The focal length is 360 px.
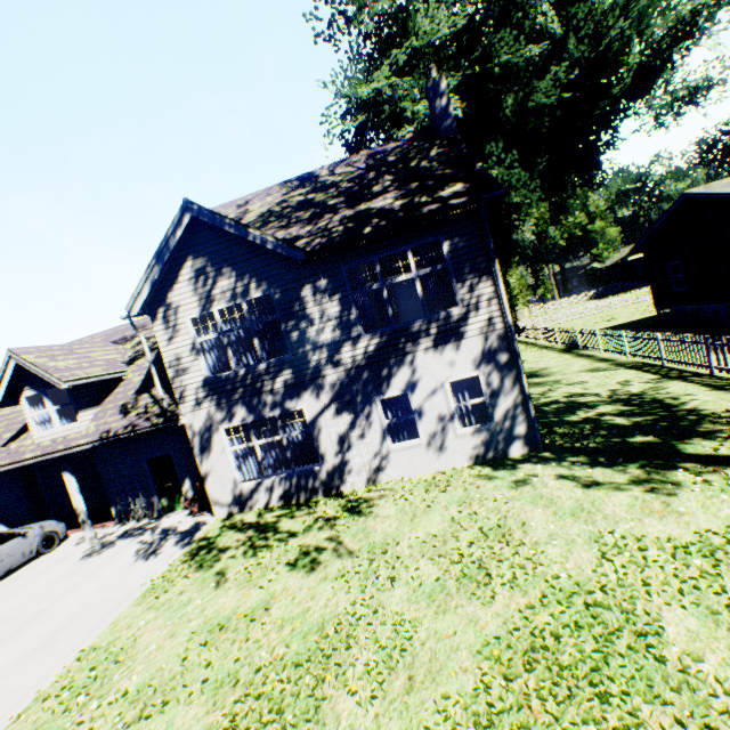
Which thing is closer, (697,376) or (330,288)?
(330,288)

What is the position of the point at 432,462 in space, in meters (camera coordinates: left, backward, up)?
(-1.96, -10.52, -2.81)

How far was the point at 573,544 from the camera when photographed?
6.18 meters

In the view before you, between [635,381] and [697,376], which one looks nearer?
[697,376]

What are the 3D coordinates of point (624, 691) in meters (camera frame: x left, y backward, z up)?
(-2.71, -3.81, -3.41)

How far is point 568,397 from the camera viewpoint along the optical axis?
1379 centimetres

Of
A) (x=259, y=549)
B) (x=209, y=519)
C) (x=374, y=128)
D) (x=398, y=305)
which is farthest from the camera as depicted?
(x=374, y=128)

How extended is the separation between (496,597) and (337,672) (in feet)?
8.32

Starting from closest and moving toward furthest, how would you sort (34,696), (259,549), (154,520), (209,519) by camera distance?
(34,696), (259,549), (209,519), (154,520)

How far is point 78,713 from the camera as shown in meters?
5.59

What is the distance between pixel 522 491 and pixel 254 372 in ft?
25.8

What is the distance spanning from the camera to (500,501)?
8109 millimetres

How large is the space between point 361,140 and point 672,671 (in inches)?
1467

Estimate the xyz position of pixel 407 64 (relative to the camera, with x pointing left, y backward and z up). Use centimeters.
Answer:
(-386, -3294, 2712)

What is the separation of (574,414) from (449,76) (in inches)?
1381

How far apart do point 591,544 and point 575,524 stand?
620 millimetres

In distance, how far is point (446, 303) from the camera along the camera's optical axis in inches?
405

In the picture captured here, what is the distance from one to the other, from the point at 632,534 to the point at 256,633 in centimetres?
649

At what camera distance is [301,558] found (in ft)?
26.5

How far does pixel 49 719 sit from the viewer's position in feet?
18.5

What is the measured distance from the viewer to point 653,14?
32.6 meters

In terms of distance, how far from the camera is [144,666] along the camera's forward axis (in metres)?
6.17

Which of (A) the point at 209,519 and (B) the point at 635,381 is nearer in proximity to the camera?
(A) the point at 209,519
